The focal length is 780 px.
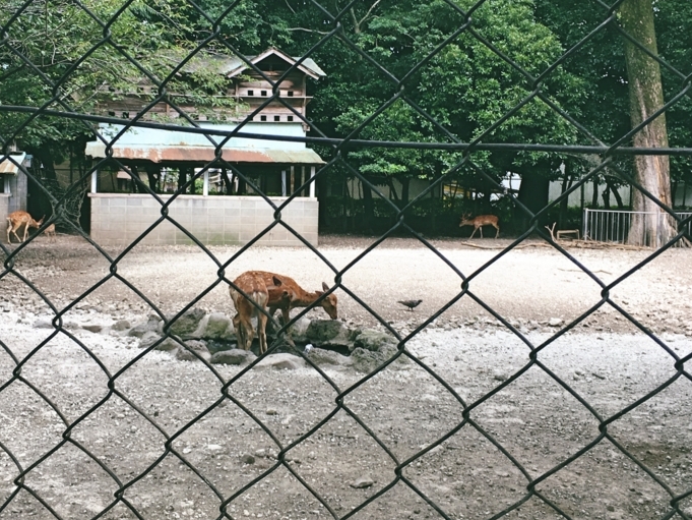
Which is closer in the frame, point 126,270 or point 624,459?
point 624,459

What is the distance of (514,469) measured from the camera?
3.29 metres

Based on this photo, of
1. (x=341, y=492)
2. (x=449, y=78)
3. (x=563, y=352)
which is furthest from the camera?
(x=449, y=78)

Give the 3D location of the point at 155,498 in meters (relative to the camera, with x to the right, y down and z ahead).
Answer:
(-0.66, 0.82, 2.72)

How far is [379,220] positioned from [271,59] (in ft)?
17.4

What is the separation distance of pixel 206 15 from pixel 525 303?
24.2 feet

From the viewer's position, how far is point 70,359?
4.88 meters

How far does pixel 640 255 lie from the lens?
1432cm

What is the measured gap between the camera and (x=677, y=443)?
12.3ft

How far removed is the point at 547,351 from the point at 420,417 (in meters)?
2.19

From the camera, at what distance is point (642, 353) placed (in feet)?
19.5

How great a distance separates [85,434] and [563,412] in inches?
94.1

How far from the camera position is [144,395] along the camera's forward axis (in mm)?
4202

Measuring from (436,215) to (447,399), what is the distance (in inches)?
593

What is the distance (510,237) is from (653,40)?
6842mm

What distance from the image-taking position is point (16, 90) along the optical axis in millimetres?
8141

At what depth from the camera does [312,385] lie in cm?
457

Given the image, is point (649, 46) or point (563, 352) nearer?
point (563, 352)

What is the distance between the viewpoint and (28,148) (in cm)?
1635

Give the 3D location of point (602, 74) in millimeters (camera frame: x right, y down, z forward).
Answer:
(5339, -3880, 16503)

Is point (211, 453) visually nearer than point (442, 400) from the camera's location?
Yes

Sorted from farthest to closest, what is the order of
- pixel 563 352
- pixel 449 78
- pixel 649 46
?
pixel 449 78 → pixel 649 46 → pixel 563 352

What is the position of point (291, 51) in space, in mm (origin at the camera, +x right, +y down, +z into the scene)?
(-1219, -4624, 17021)
